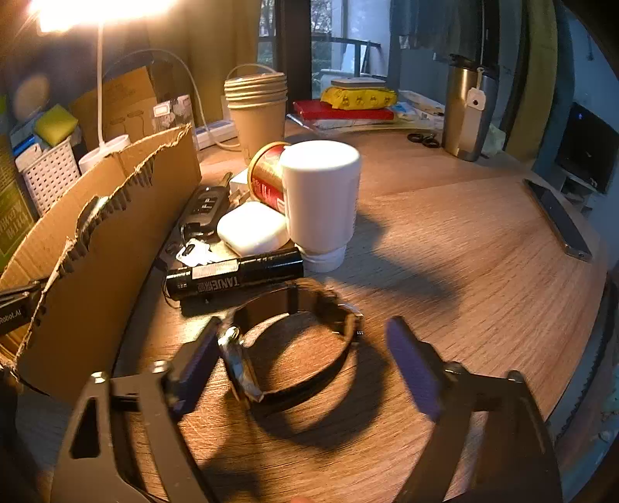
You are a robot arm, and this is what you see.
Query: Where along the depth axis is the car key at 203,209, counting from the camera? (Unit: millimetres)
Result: 188 millimetres
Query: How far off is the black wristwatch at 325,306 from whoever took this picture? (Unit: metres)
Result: 0.120 metres
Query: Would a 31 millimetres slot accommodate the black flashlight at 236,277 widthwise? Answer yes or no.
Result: yes
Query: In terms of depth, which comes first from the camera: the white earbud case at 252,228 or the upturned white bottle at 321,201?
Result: the upturned white bottle
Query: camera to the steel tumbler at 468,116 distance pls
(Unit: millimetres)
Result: 239 millimetres
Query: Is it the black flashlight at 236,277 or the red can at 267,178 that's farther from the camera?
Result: the red can
